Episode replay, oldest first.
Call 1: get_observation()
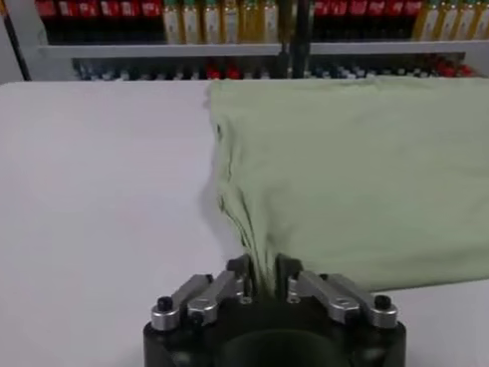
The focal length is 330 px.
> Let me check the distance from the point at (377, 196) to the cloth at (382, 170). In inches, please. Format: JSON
{"answer_in": 2.1}
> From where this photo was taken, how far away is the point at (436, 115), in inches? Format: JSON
{"answer_in": 20.1}
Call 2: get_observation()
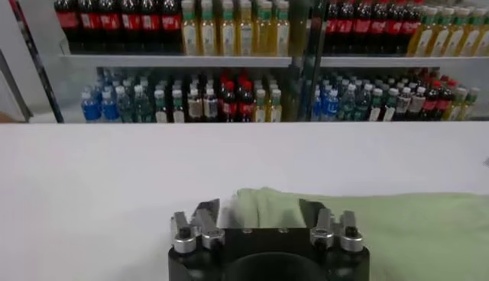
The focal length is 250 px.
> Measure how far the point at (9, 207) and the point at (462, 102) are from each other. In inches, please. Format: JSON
{"answer_in": 64.8}
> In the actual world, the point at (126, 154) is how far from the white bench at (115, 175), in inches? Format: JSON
{"answer_in": 1.6}
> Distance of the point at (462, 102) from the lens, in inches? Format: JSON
{"answer_in": 48.2}
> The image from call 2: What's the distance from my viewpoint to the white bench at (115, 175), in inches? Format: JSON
{"answer_in": 10.9}
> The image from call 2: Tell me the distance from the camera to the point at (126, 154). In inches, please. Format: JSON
{"answer_in": 12.2}
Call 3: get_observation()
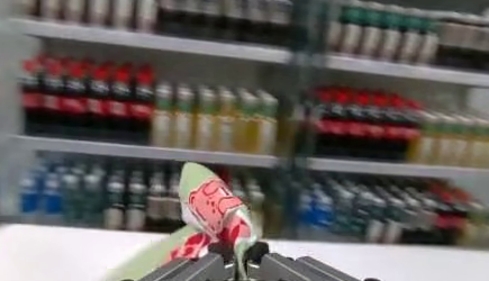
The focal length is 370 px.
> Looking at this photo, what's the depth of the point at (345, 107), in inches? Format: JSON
{"answer_in": 54.3}
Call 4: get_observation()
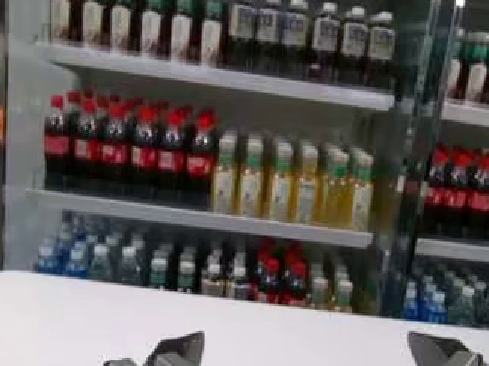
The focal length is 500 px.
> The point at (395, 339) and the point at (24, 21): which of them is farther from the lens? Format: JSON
{"answer": "point at (24, 21)"}
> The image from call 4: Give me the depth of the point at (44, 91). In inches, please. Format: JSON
{"answer_in": 53.6}
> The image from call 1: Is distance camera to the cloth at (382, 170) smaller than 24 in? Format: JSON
{"answer": true}
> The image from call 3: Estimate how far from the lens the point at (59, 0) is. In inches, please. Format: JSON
{"answer_in": 43.9}
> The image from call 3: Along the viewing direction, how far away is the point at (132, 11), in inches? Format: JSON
{"answer_in": 46.0}
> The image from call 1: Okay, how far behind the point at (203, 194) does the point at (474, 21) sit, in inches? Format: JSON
{"answer_in": 36.9}
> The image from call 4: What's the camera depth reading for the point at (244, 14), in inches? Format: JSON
{"answer_in": 49.8}
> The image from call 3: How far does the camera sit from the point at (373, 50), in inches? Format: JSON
{"answer_in": 53.7}
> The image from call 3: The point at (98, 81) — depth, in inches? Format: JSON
{"answer_in": 46.2}
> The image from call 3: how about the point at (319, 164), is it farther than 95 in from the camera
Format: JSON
{"answer": false}
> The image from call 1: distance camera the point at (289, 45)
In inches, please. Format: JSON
{"answer_in": 46.8}
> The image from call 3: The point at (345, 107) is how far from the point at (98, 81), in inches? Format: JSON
{"answer_in": 34.0}
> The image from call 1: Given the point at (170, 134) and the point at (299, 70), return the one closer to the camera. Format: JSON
{"answer": "point at (170, 134)"}
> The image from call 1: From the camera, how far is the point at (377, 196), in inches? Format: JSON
{"answer_in": 14.0}
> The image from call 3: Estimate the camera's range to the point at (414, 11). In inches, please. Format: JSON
{"answer_in": 53.9}
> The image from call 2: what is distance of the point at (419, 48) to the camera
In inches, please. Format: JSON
{"answer_in": 42.9}
